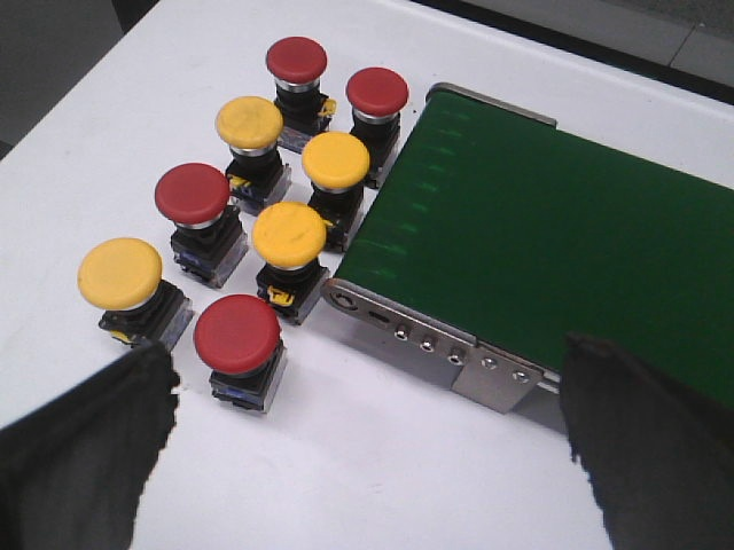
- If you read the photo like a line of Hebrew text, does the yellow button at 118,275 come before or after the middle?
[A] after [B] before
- A
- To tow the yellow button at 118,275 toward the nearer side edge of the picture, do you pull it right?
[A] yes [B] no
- B
